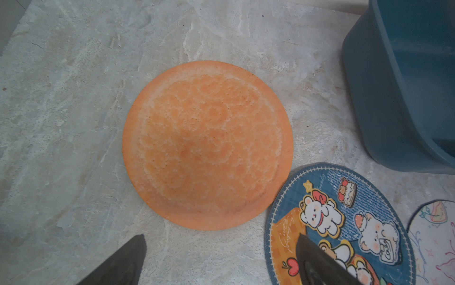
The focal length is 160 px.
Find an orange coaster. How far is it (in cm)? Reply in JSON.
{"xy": [207, 147], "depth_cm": 18.8}
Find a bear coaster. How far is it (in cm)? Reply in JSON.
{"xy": [329, 205], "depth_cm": 19.4}
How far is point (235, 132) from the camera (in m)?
0.195
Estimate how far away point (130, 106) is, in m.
0.199
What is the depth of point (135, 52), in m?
0.218
